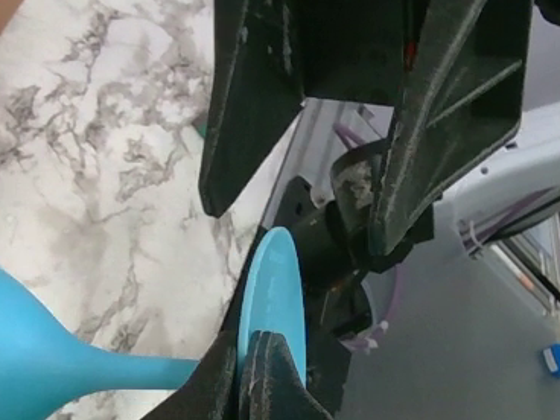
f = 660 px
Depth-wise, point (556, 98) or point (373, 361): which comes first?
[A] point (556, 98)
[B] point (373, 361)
[B] point (373, 361)
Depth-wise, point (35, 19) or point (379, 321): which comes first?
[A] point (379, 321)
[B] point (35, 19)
[B] point (35, 19)
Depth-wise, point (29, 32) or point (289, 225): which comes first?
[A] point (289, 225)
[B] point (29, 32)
[B] point (29, 32)
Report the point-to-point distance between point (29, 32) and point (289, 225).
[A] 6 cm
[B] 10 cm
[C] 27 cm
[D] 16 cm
[C] 27 cm
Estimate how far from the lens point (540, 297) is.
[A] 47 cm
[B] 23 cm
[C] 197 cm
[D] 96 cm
[D] 96 cm
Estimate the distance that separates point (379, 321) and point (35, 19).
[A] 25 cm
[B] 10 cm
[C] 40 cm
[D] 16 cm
[C] 40 cm
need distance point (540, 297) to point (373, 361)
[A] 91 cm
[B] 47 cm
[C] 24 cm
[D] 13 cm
[B] 47 cm
